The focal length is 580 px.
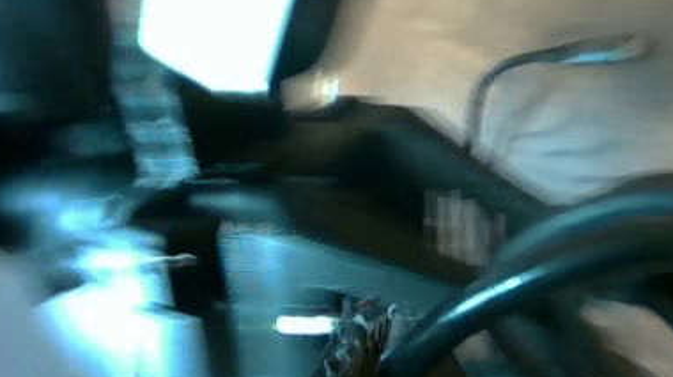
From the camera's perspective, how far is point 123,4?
18.0cm

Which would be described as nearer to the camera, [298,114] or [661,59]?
[298,114]

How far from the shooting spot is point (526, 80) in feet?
0.942

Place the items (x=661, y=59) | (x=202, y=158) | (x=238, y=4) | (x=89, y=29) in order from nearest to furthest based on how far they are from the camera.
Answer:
(x=238, y=4)
(x=202, y=158)
(x=89, y=29)
(x=661, y=59)

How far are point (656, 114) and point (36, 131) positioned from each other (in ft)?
0.680

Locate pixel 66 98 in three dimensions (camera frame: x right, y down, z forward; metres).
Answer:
(-0.077, -0.026, 0.172)

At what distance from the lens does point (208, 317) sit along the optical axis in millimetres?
138

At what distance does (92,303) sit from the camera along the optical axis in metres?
0.179

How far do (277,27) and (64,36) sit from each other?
0.084m

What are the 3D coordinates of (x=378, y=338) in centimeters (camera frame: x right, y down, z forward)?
(0.6, 2.1, 8.4)

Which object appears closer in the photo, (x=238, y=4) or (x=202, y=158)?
(x=238, y=4)

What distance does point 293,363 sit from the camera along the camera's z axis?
0.132 meters

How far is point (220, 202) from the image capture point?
0.132 meters

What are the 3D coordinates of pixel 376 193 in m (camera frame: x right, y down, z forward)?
(0.012, 0.001, 0.165)

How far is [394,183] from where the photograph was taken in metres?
0.165

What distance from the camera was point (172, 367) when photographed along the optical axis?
13.7 cm

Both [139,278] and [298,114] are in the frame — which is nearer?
[139,278]

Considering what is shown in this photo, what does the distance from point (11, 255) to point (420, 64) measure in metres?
0.325

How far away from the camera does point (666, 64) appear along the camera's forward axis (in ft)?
0.629

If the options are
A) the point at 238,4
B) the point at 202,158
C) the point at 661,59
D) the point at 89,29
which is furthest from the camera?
the point at 661,59

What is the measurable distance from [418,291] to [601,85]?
160 mm

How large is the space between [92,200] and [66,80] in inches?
1.39
